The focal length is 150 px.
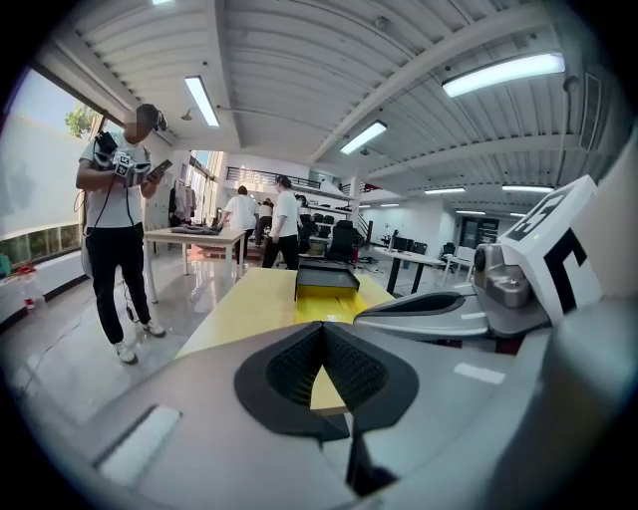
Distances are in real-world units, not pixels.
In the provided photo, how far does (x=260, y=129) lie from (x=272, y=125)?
0.845 meters

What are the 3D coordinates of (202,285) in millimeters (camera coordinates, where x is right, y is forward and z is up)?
(-4233, 4387, -1168)

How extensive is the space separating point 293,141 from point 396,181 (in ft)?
29.073

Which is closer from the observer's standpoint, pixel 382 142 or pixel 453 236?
pixel 382 142

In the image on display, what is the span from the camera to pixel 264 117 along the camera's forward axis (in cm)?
517.5

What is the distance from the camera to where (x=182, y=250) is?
4348 millimetres

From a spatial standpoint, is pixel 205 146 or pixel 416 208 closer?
pixel 205 146

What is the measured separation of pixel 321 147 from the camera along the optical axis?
7.476 meters

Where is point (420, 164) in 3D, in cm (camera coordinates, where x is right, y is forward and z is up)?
(557.3, 720.4, 508.4)

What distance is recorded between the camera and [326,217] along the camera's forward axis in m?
9.905

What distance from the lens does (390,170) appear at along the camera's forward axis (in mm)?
9171

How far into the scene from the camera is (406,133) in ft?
17.632

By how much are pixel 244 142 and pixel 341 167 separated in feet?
22.432

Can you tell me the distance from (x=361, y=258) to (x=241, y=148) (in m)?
11.491

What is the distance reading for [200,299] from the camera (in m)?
3.649

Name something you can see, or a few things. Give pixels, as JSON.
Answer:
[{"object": "drawer", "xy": [324, 292]}]

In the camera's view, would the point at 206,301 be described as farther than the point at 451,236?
No

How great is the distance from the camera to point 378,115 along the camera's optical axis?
14.991 ft
